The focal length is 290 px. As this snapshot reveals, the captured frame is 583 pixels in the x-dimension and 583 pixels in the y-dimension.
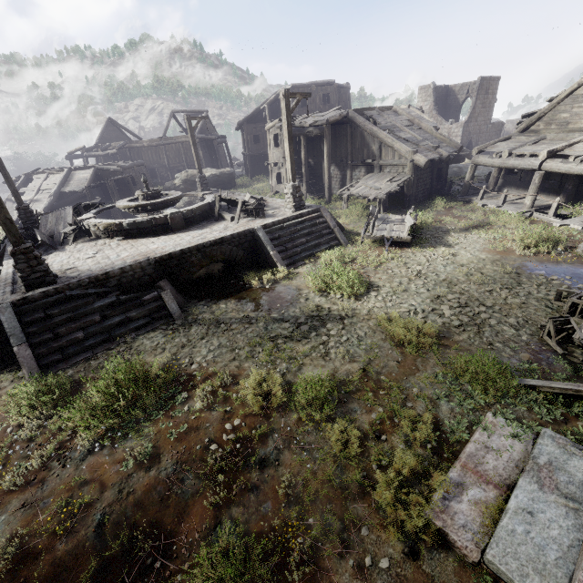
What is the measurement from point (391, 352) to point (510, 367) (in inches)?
95.2

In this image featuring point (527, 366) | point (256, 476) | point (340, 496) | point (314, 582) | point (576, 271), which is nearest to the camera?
point (314, 582)

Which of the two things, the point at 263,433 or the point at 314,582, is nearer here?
the point at 314,582

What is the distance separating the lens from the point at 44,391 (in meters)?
6.53

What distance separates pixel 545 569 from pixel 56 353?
10.2 m

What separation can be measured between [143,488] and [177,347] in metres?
3.58

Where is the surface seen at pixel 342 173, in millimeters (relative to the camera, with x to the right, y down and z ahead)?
(3786, -8834, 21828)

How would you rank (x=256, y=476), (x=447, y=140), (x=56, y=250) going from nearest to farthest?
(x=256, y=476), (x=56, y=250), (x=447, y=140)

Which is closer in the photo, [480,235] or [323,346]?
[323,346]

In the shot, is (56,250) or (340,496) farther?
(56,250)

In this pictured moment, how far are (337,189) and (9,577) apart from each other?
23.4m

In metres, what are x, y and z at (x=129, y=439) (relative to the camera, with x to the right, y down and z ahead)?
(-3.08, 2.82, 5.55)

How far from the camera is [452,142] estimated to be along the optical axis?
19625 mm

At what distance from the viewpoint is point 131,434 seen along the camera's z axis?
5.66 m

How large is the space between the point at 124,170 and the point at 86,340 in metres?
24.9

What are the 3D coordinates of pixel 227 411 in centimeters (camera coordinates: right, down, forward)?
(-131, 245, 597)

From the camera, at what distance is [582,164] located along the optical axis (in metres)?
12.2

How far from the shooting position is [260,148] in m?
34.6

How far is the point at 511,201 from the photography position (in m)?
16.2

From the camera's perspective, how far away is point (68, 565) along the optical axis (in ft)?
13.5

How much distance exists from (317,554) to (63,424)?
5.29 m

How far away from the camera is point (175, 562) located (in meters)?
4.37

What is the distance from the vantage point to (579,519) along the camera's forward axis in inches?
144
